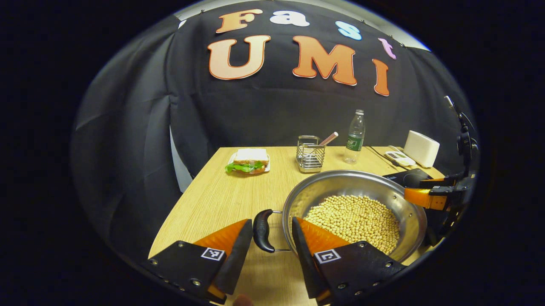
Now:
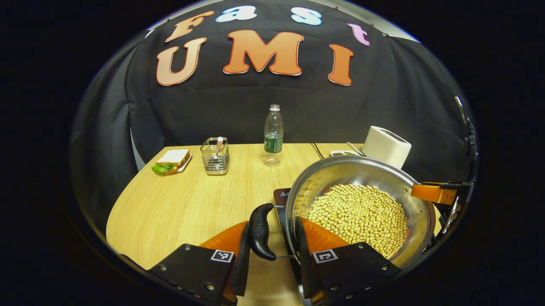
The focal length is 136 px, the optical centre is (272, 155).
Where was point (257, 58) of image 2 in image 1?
[322, 65]
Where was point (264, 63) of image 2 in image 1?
[329, 72]
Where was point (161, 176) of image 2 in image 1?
[241, 177]
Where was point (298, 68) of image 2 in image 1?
[354, 79]
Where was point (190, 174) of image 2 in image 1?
[281, 174]
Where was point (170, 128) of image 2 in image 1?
[222, 128]
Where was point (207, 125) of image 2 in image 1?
[269, 126]
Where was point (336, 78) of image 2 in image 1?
[379, 90]
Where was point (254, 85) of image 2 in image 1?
[318, 90]
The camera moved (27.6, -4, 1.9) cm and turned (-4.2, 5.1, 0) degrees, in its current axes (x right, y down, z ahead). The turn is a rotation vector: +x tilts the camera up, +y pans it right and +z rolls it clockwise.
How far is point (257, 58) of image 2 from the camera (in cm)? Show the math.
In image 1: (322, 65)
Lens distortion: too large to triangulate
Depth ≈ 47.5 cm
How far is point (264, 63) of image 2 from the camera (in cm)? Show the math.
In image 1: (329, 72)
Lens distortion: too large to triangulate
Depth ≈ 49.8 cm
